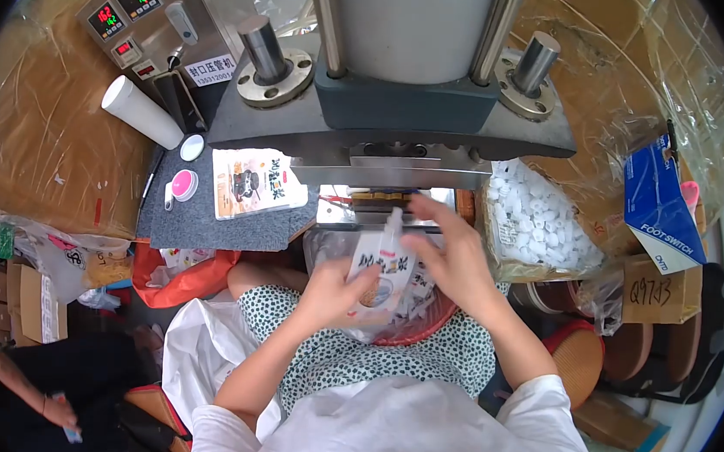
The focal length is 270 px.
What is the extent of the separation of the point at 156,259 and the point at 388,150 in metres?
0.729

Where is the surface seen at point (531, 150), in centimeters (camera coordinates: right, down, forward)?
(10.8, -4.8, 13.9)

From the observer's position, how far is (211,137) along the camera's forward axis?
144 millimetres

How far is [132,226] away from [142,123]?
209mm

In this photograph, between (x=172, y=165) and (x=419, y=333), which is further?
(x=419, y=333)

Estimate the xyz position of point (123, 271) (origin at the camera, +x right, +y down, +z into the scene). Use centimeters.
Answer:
(-56.0, 10.9, 43.1)

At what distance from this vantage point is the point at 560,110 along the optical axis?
13.9cm

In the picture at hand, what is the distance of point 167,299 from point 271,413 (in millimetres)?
385

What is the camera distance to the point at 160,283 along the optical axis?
0.565m

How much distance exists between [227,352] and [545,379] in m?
0.549

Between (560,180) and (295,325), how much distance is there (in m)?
0.365

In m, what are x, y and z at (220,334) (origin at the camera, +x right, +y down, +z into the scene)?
(-0.291, 0.224, 0.460)

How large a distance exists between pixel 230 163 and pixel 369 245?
284 mm

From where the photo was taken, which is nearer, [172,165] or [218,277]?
[172,165]

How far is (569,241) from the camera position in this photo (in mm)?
307

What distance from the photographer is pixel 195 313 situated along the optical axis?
468 mm

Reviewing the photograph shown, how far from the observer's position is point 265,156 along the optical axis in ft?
1.366

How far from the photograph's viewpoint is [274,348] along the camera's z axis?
0.274 m

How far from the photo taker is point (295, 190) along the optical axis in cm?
40.7

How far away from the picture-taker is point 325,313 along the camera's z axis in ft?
0.938
